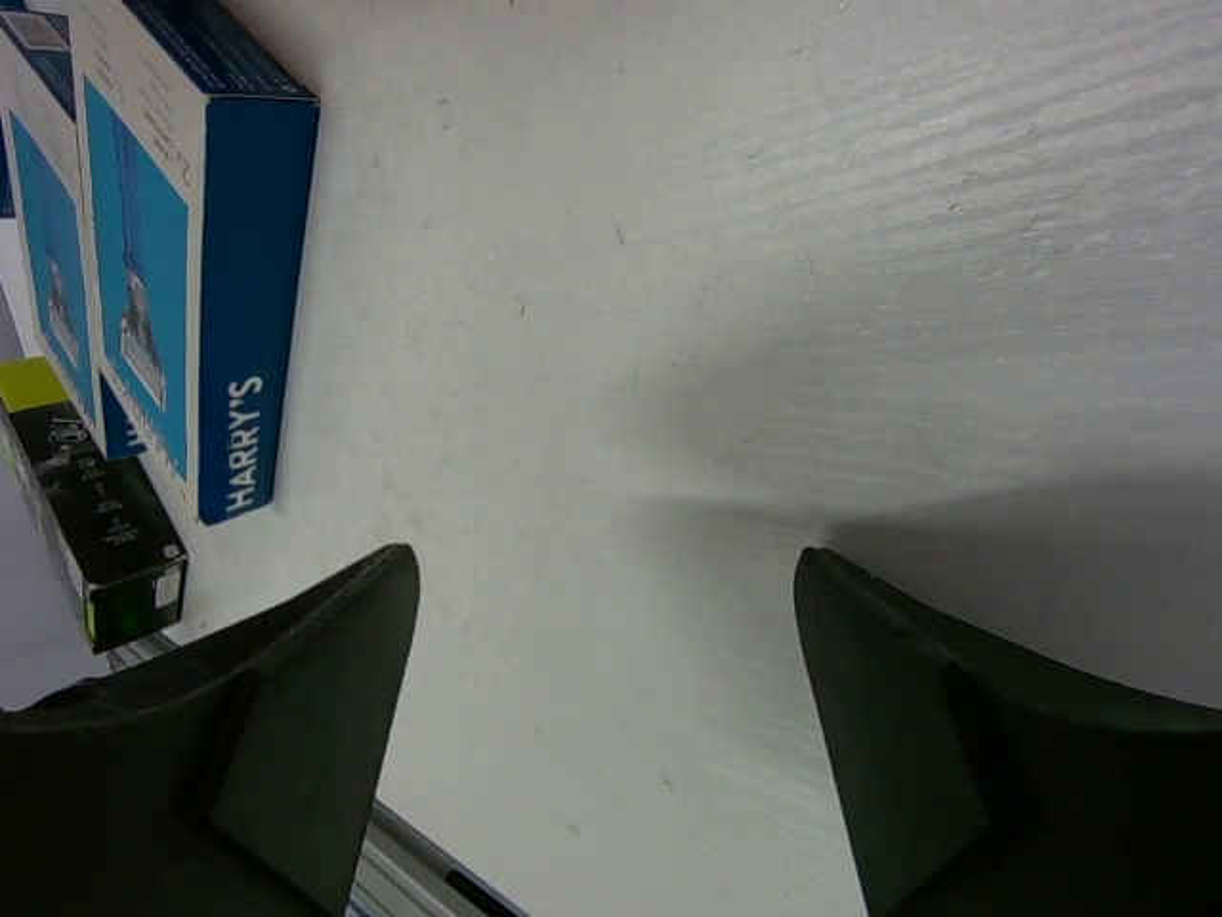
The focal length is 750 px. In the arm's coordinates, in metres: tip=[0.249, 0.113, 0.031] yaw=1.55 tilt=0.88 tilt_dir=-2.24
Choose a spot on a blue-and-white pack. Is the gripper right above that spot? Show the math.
Blue-and-white pack: pixel (197, 125)
Spot straight below the gripper: (683, 505)
Error right in the picture ≈ -0.153 m
Error up in the picture ≈ 0.081 m
Picture right, in the arm's axes = (cos(yaw), sin(yaw)) = (cos(1.55), sin(1.55)) = (0.021, 1.000)
Picture up, in the arm's axes = (-sin(yaw), cos(yaw)) = (-1.000, 0.021)
Move = error right * picture right + error up * picture up = -0.153 * (0.021, 1.000) + 0.081 * (-1.000, 0.021) = (-0.084, -0.151) m
Target = tip + move = (0.249, 0.113) + (-0.084, -0.151) = (0.165, -0.038) m
Distance to move = sqrt((-0.084)^2 + (-0.151)^2) = 0.173 m
Lined up (within 0.02 m)? 0.173 >= 0.02, so no
